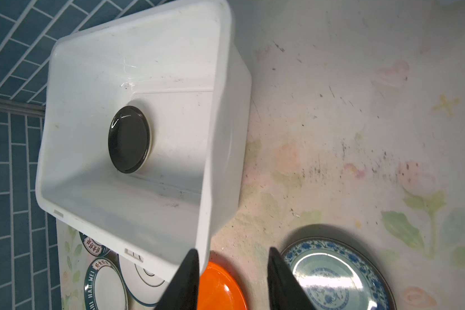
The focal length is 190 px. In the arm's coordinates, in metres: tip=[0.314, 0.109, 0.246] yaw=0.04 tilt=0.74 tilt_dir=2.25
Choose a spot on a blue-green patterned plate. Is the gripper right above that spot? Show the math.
Blue-green patterned plate: at (339, 280)
Spot straight below the gripper: (297, 198)
Offset right in the picture ≈ 0.052 m
Offset up in the picture ≈ -0.105 m
Picture right, in the arm's axes = (cos(yaw), sin(yaw)) = (cos(0.04), sin(0.04)) = (0.999, 0.040)
Picture up, in the arm's axes = (-sin(yaw), cos(yaw)) = (-0.040, 0.999)
Move = offset right × picture right + offset up × picture up = 0.052 × (0.999, 0.040) + (-0.105) × (-0.040, 0.999) = (0.056, -0.103) m
Target = tip + move = (0.314, 0.109) + (0.056, -0.103) = (0.370, 0.006) m
Distance to move = √(0.056² + (-0.103)²) = 0.117 m
Lined up (within 0.02 m)? 0.117 ≥ 0.02, so no
